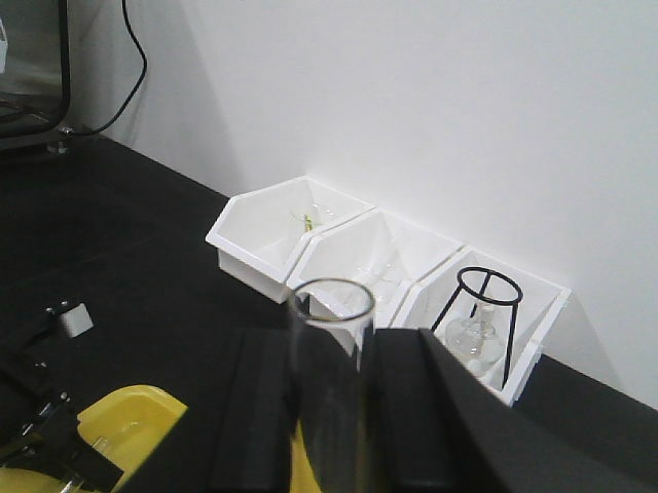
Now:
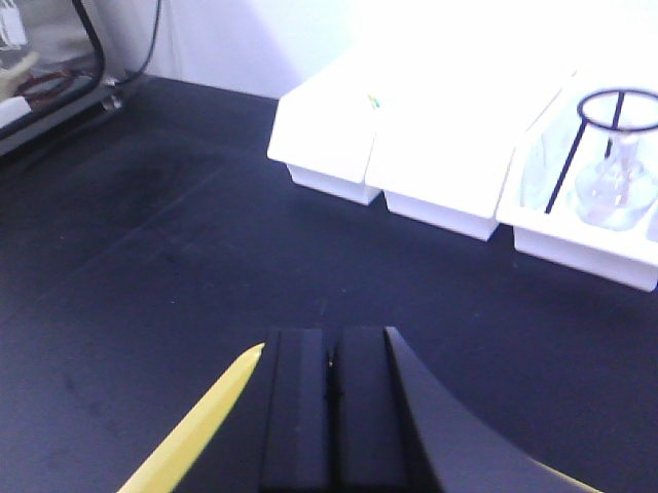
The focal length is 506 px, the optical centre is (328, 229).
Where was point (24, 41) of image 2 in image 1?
[2, 71]
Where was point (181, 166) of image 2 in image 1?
[114, 225]
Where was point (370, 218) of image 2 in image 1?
[278, 316]
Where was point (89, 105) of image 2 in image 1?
[35, 143]
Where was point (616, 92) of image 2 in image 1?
[486, 272]
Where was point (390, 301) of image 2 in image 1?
hidden
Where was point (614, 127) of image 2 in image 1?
[480, 296]
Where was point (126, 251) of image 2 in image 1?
[41, 287]
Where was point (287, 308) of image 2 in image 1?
[189, 376]
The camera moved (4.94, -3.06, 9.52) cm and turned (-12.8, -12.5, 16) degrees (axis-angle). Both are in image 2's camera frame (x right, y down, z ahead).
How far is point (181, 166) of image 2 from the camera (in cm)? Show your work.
Same point in image 1: (114, 225)
Lens distortion: small
Corrected for the turn = (114, 225) rotated by (12.8, 12.5, -16) degrees = (223, 157)
Shift in x = 223 − 181 = 42 px
Pixels from centre = 223 − 328 = -105 px
Depth = (focal length × move right − pixels from centre × move ahead) / shift = (506 × 4.94 − (-105) × 9.52) / 42 = (2499.64 − (-999.6)) / 42 = 3499.24 / 42 = 83.3 cm
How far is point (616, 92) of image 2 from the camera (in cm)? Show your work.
Same point in image 1: (486, 272)
Lens distortion: small
Corrected for the turn = (486, 272) rotated by (12.8, 12.5, -16) degrees = (611, 90)
Shift in x = 611 − 616 = -5 px, too small to triangulate
Depth ≈ 51.4 cm
